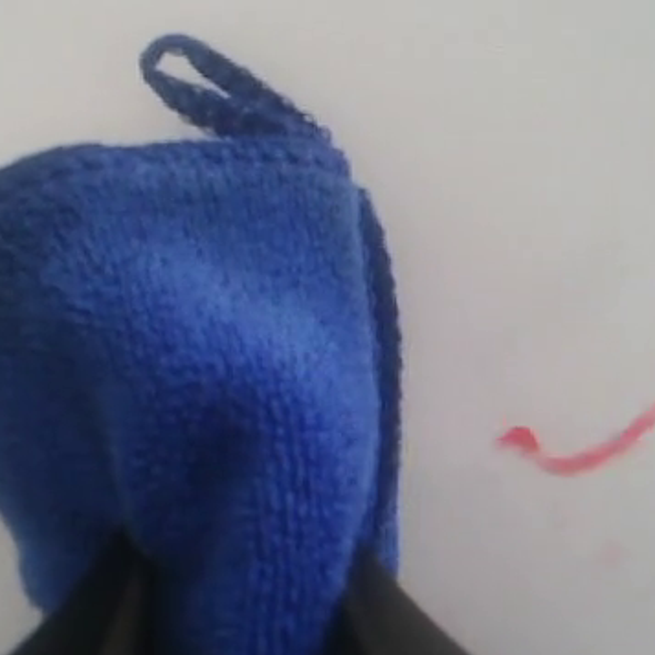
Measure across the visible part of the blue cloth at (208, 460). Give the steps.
Actual size ≈ 6.2 cm
Edges: (21, 551), (399, 369)
Apparent size = √((399 − 21)² + (551 − 369)²) = 420 px
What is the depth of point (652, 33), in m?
0.143
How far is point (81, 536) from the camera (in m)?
0.118
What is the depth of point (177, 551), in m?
0.105
